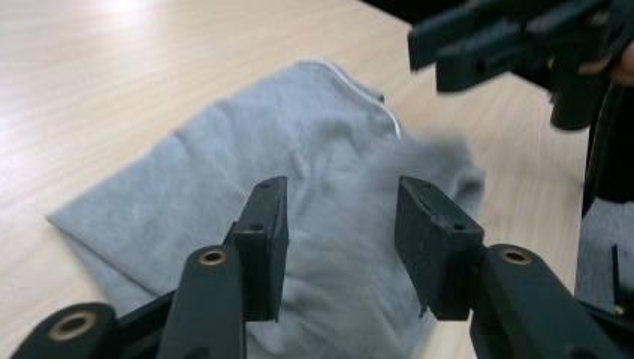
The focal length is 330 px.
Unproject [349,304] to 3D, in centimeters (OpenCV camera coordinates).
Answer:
(1.7, 6.7, 17.5)

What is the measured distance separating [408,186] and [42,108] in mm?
268

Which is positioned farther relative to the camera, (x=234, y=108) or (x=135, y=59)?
(x=135, y=59)

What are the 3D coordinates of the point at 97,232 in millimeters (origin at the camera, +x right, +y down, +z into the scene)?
(-116, 28, 170)

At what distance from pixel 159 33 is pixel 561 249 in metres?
0.416

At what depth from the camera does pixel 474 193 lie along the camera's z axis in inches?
10.27

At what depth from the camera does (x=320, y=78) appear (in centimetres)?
28.6

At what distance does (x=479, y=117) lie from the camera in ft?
1.186

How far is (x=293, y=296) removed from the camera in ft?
0.566

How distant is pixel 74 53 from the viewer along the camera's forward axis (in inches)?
11.06

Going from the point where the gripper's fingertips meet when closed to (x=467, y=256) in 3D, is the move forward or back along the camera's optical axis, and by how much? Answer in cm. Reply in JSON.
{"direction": "back", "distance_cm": 5.1}

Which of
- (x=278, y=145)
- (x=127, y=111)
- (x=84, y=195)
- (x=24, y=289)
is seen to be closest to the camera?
(x=24, y=289)

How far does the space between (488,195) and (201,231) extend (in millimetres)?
227

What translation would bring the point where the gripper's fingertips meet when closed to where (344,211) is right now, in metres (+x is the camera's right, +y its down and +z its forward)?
(0.008, 0.013, 0.099)

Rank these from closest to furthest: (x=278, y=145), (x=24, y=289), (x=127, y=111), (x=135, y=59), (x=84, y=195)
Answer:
(x=24, y=289) < (x=84, y=195) < (x=278, y=145) < (x=127, y=111) < (x=135, y=59)

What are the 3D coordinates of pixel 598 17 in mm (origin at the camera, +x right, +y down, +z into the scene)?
(131, -76, 151)

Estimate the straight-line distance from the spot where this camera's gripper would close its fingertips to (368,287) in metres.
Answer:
0.087

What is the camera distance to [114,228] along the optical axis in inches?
6.82

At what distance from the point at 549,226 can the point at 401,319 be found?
17.1 cm

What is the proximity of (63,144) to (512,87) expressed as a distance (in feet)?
1.632

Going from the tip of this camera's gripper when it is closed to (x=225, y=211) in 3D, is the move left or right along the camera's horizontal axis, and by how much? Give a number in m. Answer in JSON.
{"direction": "left", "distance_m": 0.064}

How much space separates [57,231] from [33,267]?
2.1 cm

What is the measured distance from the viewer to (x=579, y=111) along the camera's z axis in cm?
20.6

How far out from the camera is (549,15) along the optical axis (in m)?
0.157

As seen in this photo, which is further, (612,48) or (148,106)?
(148,106)

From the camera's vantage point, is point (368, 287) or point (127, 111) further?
point (127, 111)

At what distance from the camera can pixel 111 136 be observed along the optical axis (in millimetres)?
227
